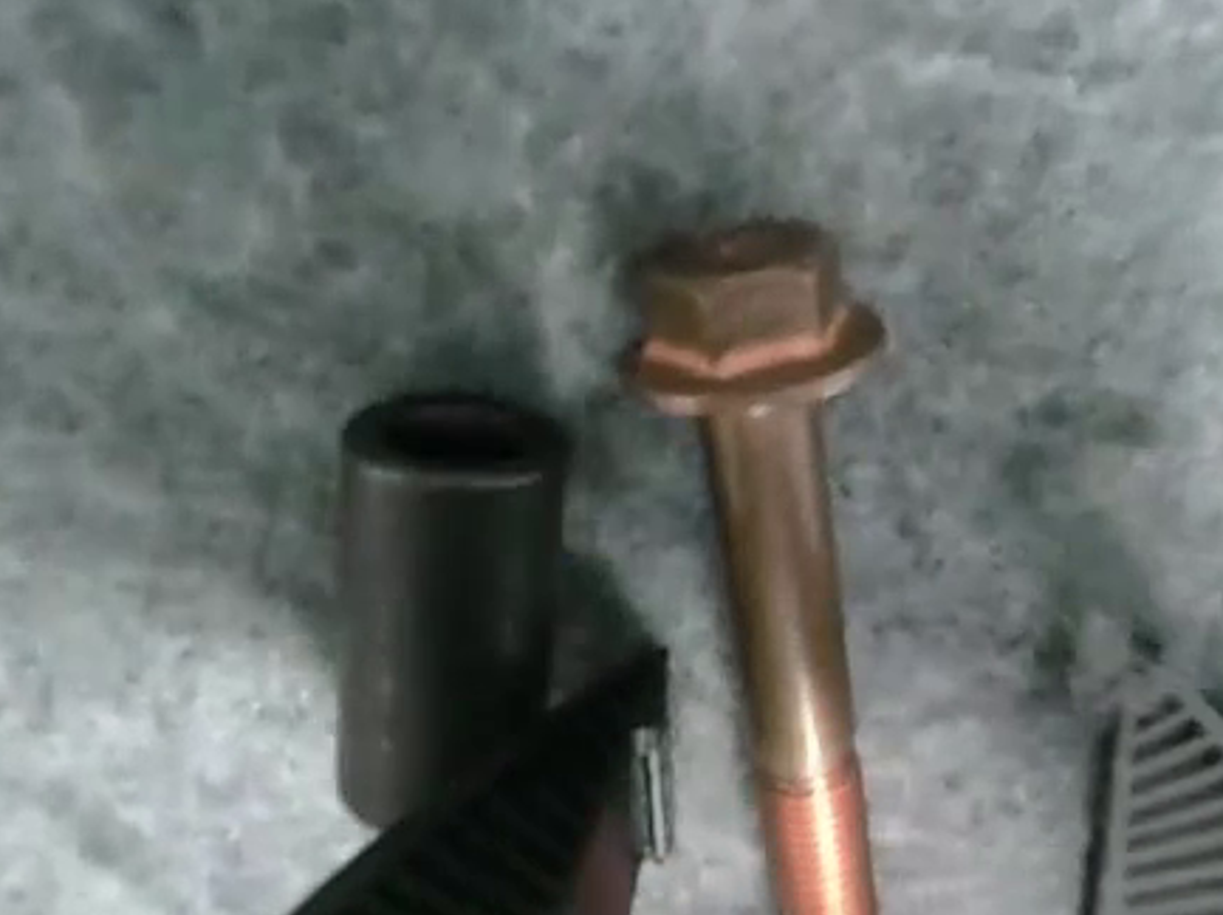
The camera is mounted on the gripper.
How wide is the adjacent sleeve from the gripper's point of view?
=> 0.017 metres
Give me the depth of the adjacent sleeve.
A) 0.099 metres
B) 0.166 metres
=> A) 0.099 metres
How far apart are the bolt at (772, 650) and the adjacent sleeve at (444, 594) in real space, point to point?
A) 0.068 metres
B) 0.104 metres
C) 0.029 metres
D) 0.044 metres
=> C) 0.029 metres
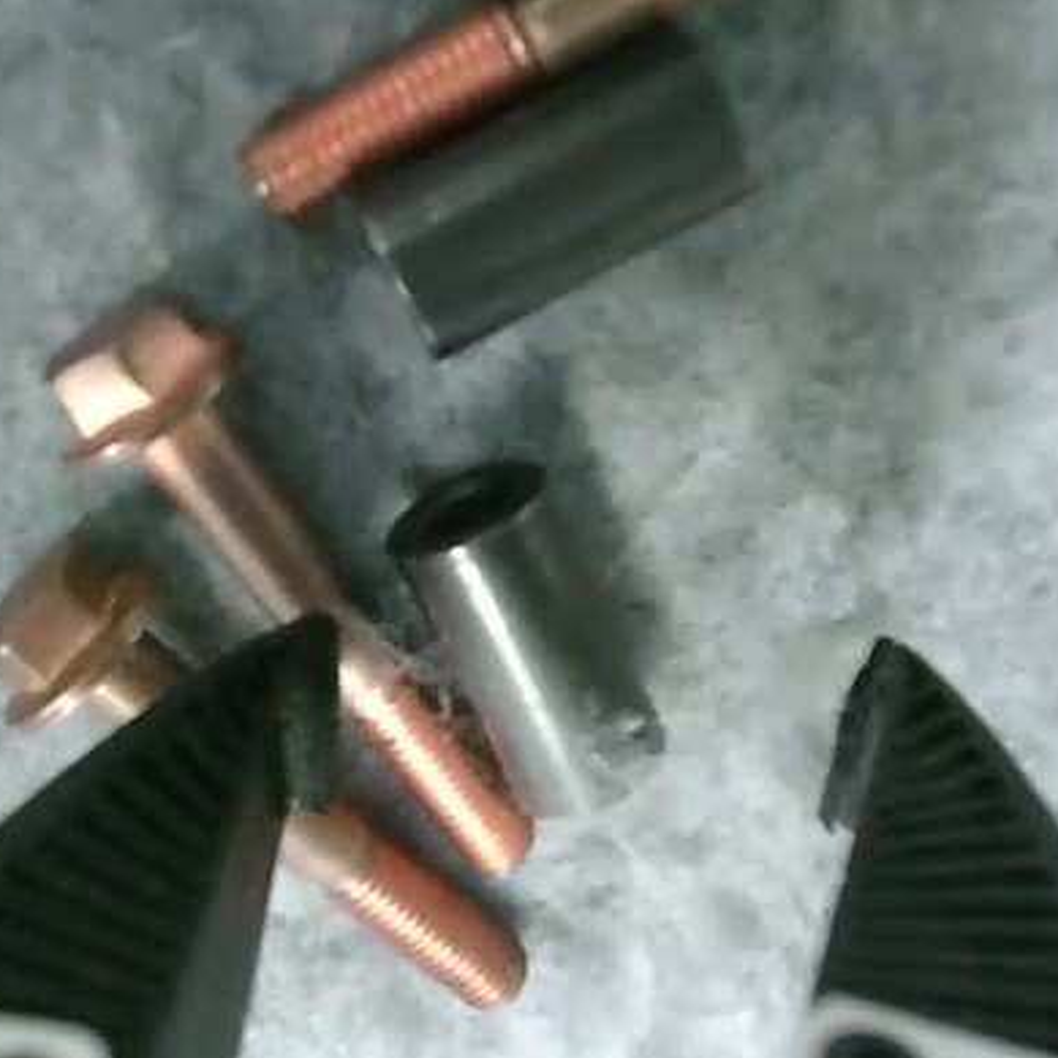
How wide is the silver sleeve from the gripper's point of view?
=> 0.019 metres
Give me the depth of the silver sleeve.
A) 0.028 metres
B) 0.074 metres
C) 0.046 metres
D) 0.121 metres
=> D) 0.121 metres
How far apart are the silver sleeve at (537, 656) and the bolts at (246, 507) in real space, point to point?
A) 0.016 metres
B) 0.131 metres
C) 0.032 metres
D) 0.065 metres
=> C) 0.032 metres
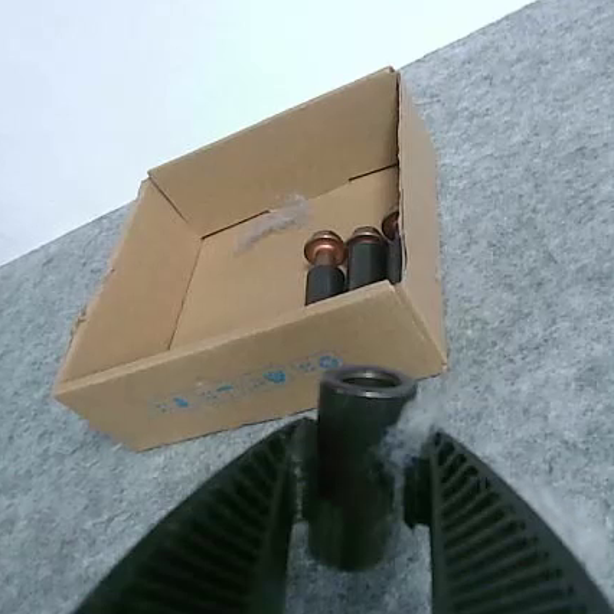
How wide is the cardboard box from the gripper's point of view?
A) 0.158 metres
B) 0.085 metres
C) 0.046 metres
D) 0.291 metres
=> A) 0.158 metres
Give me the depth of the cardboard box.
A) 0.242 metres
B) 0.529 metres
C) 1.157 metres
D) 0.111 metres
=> A) 0.242 metres
